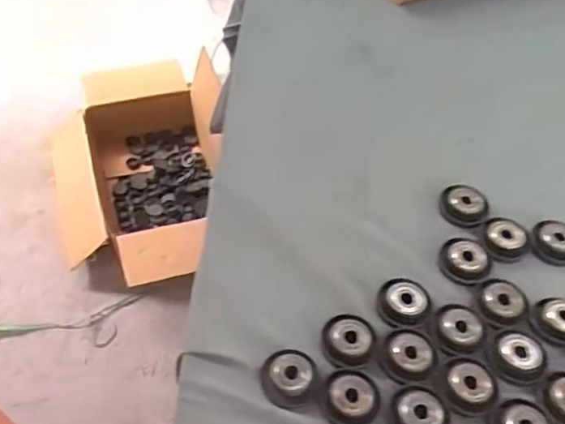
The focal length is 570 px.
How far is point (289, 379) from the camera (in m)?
0.303
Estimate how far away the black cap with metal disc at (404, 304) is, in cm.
33.4
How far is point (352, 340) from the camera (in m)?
0.317
